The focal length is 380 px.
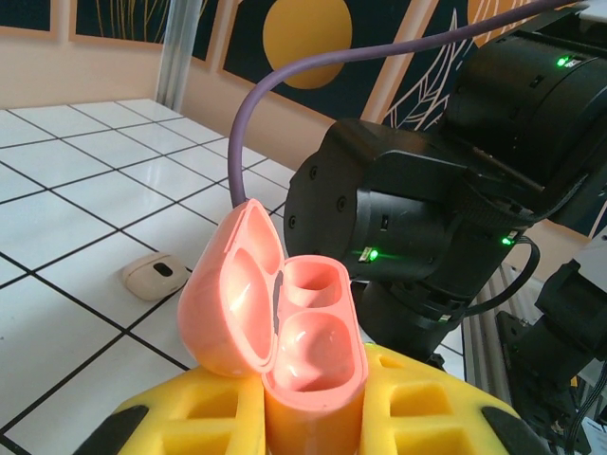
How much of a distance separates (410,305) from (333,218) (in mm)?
88

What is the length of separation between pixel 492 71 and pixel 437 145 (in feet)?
0.148

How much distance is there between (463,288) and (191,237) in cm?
32.1

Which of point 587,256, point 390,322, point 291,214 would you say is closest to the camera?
point 291,214

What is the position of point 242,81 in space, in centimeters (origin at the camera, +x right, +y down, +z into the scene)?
(-12.3, -30.9, 77.7)

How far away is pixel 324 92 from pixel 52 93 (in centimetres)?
46.6

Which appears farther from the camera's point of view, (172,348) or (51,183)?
(51,183)

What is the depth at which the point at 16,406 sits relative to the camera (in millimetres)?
230

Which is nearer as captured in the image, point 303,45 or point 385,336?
point 385,336

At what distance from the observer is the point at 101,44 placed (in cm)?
63.0

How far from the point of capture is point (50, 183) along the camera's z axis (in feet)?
1.405

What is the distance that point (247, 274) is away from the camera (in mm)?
82

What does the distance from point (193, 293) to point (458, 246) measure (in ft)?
0.528

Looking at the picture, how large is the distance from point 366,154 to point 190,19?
76.9 cm

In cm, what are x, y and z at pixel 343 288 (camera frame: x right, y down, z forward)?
(1.1, 1.6, 10.0)

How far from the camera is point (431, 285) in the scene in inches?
8.07

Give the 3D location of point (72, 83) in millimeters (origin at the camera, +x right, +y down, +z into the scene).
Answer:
(-379, -241, 614)

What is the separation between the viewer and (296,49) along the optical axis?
720mm

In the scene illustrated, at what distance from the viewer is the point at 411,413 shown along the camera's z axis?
70mm

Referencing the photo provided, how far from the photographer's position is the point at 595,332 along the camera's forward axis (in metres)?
0.366

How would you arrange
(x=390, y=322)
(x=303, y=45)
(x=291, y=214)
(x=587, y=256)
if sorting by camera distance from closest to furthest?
1. (x=291, y=214)
2. (x=390, y=322)
3. (x=587, y=256)
4. (x=303, y=45)

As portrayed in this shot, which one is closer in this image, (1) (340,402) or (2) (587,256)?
(1) (340,402)

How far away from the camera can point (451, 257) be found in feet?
0.643
